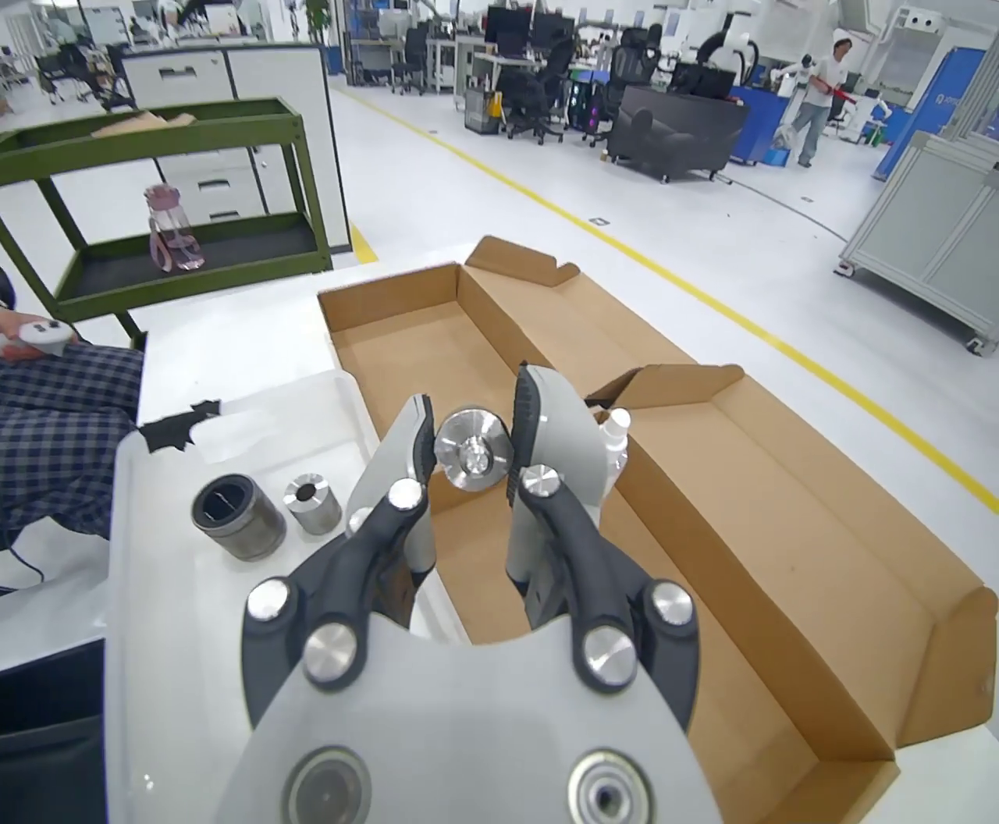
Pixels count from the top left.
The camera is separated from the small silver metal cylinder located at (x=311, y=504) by 12.7 in.
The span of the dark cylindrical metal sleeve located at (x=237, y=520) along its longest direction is 3.3 in.
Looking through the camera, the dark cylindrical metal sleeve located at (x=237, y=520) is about 11.5 in away.
